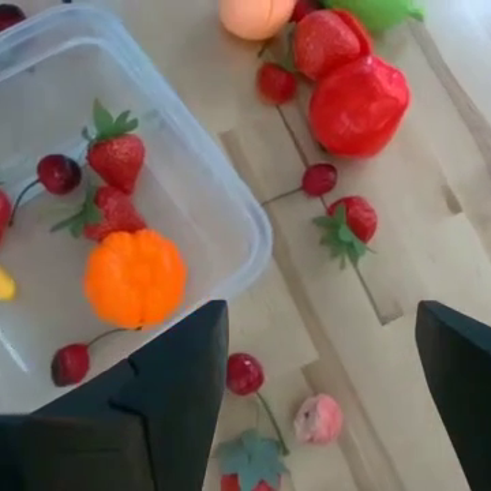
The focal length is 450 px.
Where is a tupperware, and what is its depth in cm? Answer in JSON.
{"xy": [161, 164], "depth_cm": 28.0}
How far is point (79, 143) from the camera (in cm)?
27.6
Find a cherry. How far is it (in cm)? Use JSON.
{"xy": [244, 371], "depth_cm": 24.1}
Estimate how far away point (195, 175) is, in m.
0.282
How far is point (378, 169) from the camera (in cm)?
29.9
